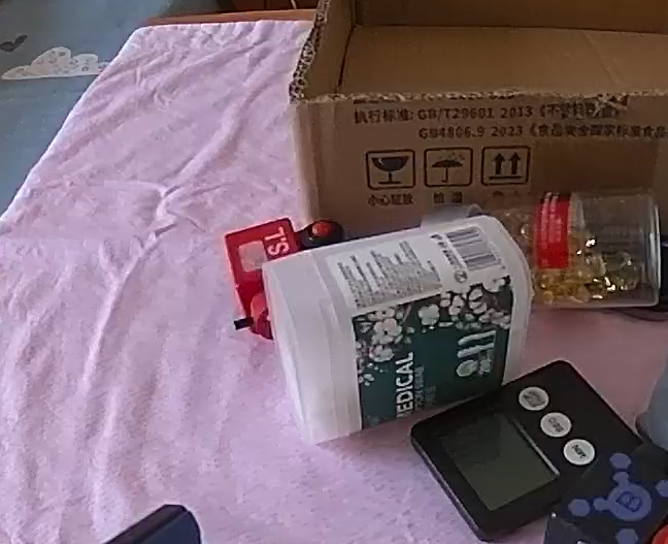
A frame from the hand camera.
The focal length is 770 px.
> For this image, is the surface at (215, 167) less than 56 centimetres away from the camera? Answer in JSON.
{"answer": true}
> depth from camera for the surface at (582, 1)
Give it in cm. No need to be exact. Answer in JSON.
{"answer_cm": 49}
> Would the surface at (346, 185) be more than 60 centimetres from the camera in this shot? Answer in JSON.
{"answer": false}
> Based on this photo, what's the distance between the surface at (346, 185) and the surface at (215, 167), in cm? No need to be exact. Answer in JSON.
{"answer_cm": 11}
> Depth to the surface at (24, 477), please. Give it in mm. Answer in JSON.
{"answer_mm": 264}
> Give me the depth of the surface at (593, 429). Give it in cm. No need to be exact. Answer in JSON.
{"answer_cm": 25}
